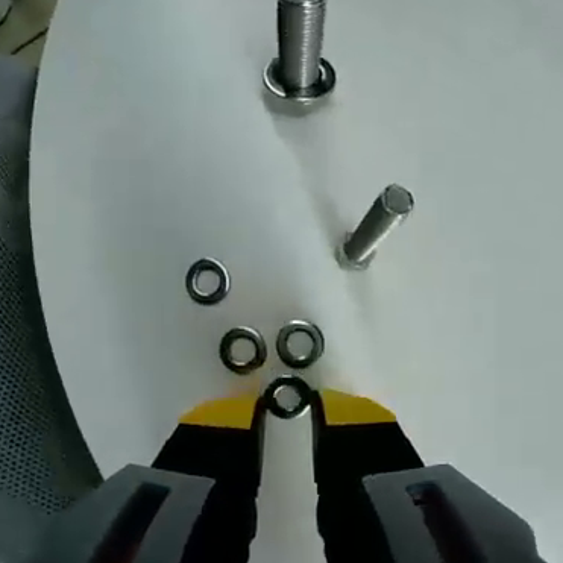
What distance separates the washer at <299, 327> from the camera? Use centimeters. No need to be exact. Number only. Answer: 13
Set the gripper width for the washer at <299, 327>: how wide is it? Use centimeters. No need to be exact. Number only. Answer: 2
